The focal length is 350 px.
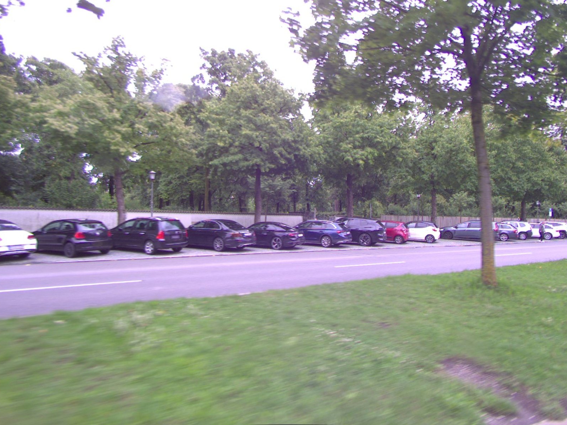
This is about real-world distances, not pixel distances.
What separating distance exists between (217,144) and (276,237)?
20.5ft

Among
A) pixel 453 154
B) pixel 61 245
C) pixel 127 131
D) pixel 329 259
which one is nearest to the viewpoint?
pixel 329 259

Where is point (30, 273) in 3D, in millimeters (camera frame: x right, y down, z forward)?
(-6856, 1595, 9647)

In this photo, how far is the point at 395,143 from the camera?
78.6 feet

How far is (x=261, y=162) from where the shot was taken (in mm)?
19278

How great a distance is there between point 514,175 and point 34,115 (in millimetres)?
35177

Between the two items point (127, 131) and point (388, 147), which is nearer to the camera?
point (127, 131)

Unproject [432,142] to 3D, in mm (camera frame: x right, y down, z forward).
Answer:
(12675, -5656, 29276)

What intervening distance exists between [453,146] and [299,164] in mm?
13358

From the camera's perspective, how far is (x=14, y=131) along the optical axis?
18.7 metres

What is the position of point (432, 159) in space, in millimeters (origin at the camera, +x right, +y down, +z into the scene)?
(12689, -4319, 29457)

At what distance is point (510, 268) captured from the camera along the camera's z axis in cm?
936

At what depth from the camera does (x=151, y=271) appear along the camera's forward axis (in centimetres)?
970

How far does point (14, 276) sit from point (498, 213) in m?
65.3

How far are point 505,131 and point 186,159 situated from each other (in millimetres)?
16102

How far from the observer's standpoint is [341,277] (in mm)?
8541

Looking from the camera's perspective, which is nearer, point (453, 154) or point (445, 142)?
point (445, 142)

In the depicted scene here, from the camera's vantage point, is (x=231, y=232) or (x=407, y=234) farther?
(x=407, y=234)

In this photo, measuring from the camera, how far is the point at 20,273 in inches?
373

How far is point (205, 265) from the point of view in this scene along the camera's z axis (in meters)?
11.4

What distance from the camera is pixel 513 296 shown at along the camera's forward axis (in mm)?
5400

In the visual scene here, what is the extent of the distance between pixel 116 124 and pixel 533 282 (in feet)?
54.5

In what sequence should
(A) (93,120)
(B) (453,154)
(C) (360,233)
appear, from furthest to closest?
(B) (453,154) > (C) (360,233) > (A) (93,120)
